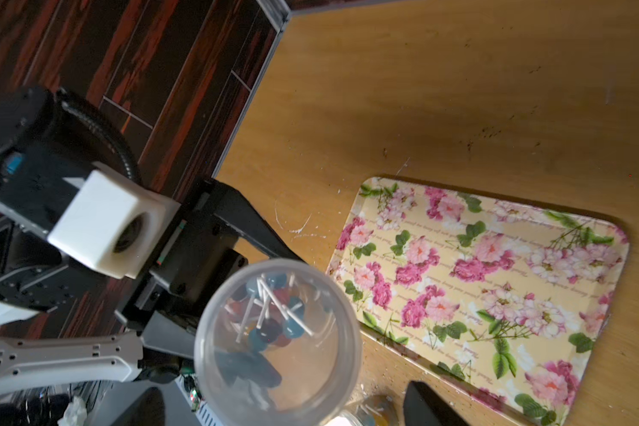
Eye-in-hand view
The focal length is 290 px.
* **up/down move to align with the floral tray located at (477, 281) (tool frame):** 11.0 cm down
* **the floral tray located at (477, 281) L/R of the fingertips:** Right
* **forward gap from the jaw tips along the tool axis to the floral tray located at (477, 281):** 22.6 cm
